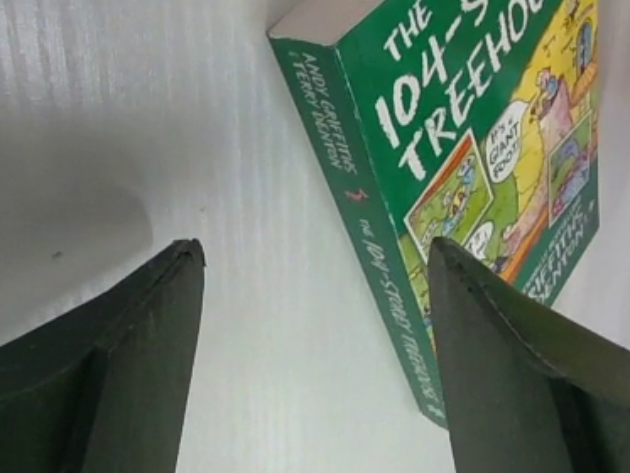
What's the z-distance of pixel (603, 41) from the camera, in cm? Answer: 32.2 cm.
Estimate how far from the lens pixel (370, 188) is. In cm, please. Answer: 18.1 cm.
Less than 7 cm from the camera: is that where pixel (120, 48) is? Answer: No.
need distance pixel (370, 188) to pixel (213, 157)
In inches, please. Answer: 1.8 in.
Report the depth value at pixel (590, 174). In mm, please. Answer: 300 mm.
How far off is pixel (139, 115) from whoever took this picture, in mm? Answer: 140 mm.
